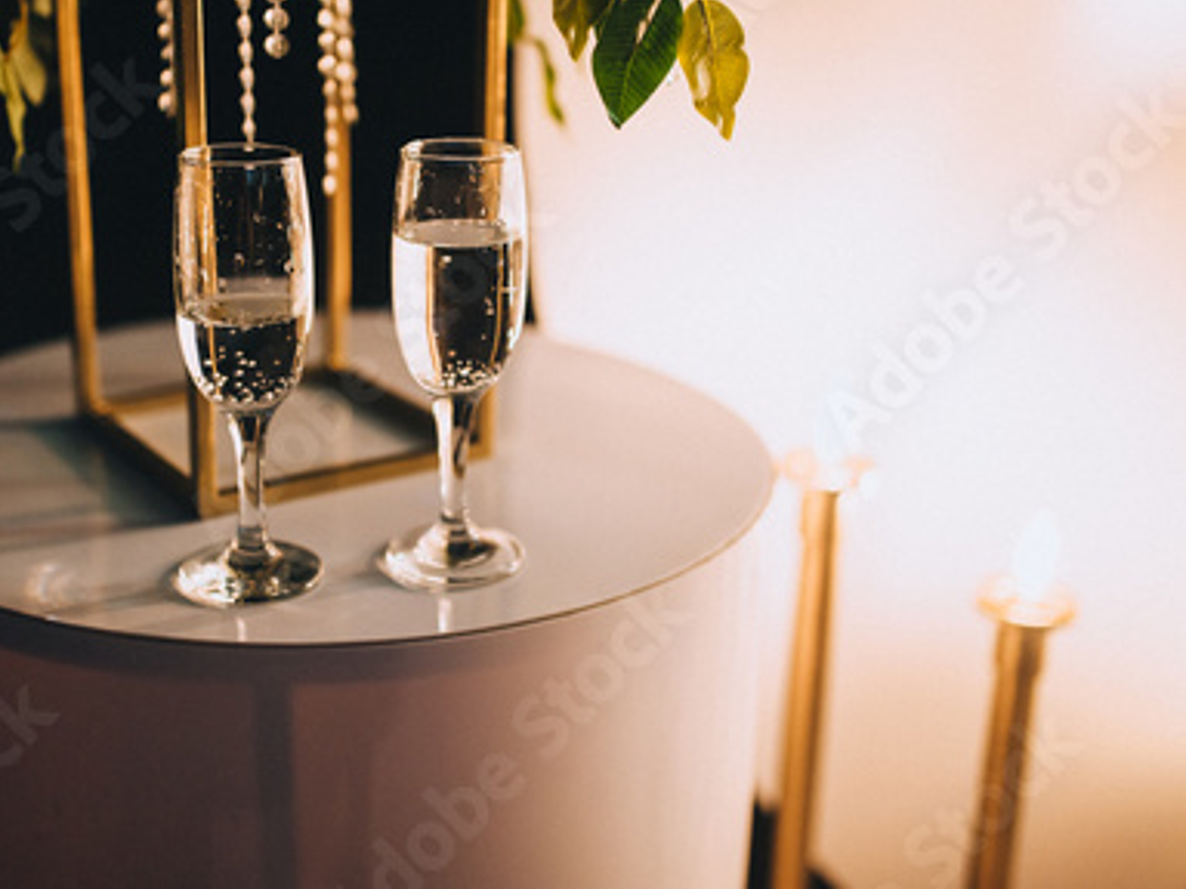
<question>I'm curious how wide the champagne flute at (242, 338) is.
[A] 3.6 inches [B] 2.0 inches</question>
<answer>[B] 2.0 inches</answer>
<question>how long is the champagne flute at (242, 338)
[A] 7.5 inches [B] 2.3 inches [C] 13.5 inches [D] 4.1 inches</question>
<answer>[A] 7.5 inches</answer>
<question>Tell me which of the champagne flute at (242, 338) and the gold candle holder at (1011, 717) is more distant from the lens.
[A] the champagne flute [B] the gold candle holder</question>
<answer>[B] the gold candle holder</answer>
